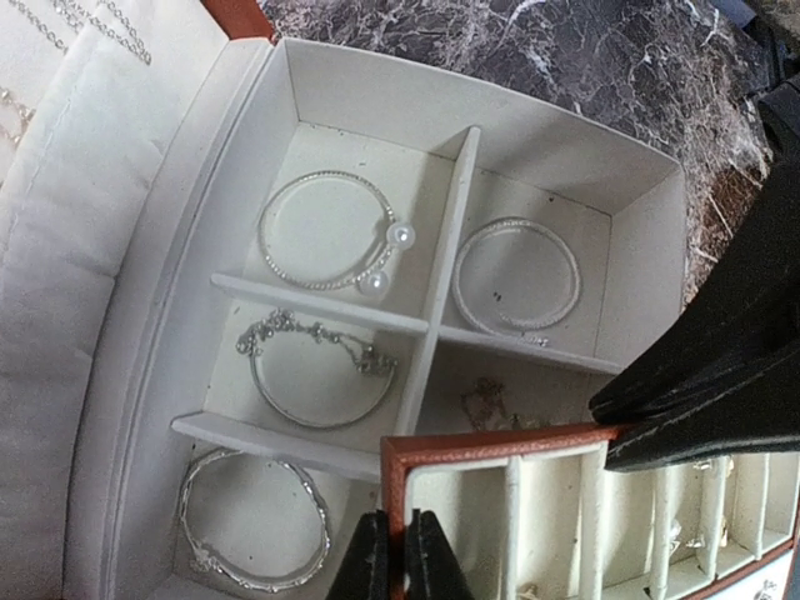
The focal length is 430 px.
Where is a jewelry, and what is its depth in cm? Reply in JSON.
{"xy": [370, 363], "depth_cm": 17.3}
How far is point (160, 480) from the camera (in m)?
0.130
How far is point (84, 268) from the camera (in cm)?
10.1
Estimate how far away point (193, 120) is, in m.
0.128
